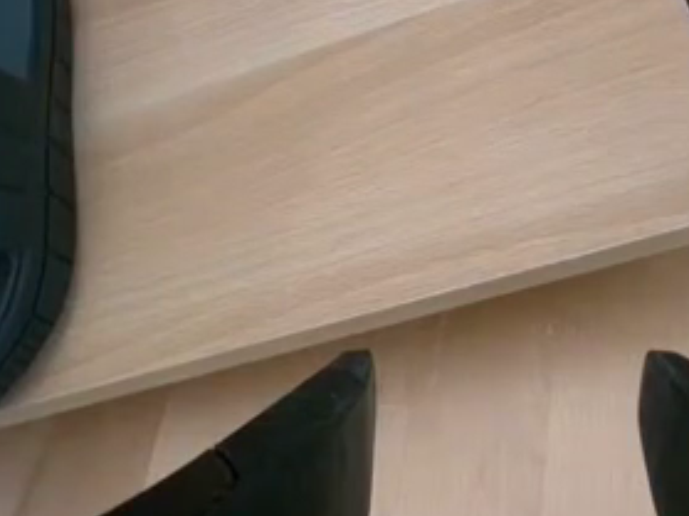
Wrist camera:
I want to know how far the spot at <342, 174> is from the spot at <309, 487>. In millimetres, please. Just the number.
Answer:
210
I want to know how far the spot at <677, 386> is from the spot at <618, 230>. In millimetres, please. Just the number.
Answer:
147
I want to know how far the spot at <638, 280> is from the spot at <132, 3>. In millimetres, please. Just the number.
Answer:
245
Give the range difference of the spot at <670, 55> relative to the spot at <677, 386>. In millimetres, please. Just the number.
Answer:
161
How far is the spot at <309, 487> from me, looking through this camera in millimetres? Just the number.
Answer:
70
What's the distance from my viewpoint to the spot at <618, 230> in millimetres? Just the number.
Answer:
229
Answer this for the image: the spot at <132, 3> closer to the camera than the spot at <342, 174>? Write 1 for yes and 0 for no.
Answer:
0
i need the depth for the spot at <638, 280>
In millimetres, please. Just the number.
Answer:
264
